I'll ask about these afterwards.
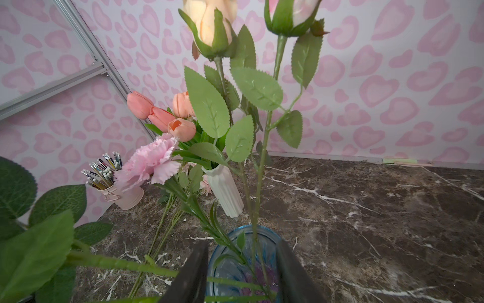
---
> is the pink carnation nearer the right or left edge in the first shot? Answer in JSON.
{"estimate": "left"}
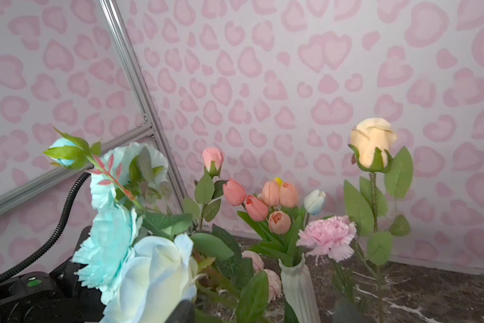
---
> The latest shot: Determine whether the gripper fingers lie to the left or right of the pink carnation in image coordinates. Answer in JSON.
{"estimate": "left"}
